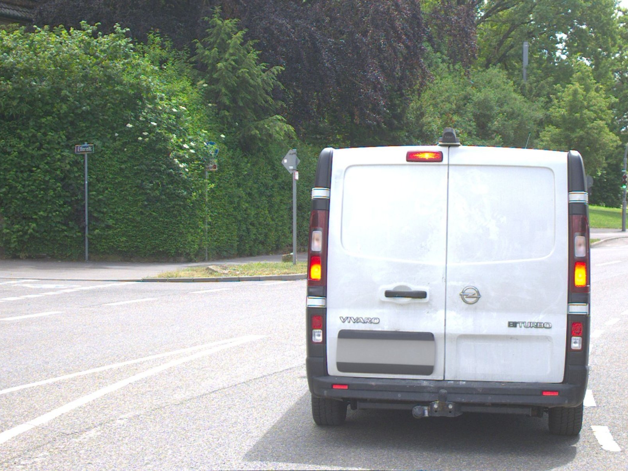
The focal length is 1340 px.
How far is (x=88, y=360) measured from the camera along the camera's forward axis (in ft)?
42.7

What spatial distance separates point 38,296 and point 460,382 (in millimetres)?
15790

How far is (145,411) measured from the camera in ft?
32.4

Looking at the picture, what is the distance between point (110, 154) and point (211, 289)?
8.25 metres

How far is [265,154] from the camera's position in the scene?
37.6 m

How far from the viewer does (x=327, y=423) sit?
8934 mm

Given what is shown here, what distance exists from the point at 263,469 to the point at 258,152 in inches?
1159

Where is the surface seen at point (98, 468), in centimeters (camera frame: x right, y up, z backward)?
(-126, -135, -785)

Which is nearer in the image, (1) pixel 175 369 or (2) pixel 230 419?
(2) pixel 230 419

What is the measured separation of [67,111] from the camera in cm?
3235

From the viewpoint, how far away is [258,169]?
3637 cm

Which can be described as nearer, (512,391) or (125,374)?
(512,391)

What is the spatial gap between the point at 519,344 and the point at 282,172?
98.1 ft

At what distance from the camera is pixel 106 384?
11.3 metres

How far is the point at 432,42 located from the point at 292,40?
1039cm

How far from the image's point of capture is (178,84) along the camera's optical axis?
115 ft

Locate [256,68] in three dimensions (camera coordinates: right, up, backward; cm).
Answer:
(-154, 446, -3621)

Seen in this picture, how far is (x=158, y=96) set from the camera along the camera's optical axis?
32.7 meters

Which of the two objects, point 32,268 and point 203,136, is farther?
point 203,136

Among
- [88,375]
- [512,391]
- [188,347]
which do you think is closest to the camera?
[512,391]

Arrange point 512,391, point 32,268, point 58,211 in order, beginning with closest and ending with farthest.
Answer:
point 512,391
point 32,268
point 58,211

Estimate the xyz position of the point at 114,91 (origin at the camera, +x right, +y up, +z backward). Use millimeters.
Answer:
(-4817, 3458, -32455)

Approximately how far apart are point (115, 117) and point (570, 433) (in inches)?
984
